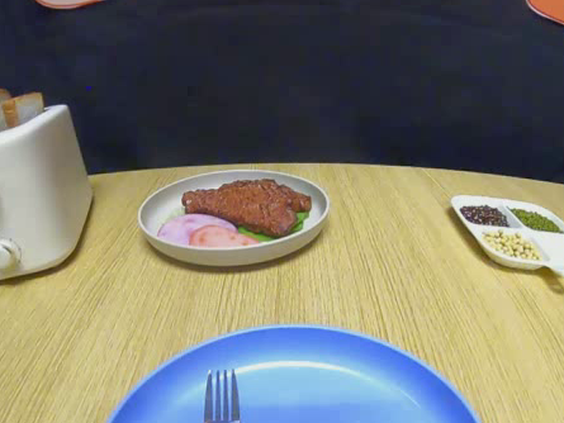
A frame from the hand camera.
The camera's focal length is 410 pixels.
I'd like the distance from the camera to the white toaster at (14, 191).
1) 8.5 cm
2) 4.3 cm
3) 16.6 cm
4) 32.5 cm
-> 4)
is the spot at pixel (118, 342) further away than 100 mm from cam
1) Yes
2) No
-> 1)
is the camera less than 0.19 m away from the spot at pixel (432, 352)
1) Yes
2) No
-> 2)
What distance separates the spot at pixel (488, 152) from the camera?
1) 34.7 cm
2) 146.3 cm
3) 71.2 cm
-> 3)
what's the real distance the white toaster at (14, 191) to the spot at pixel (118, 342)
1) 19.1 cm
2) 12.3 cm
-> 1)
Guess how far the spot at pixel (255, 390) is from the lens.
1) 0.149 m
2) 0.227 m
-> 2)
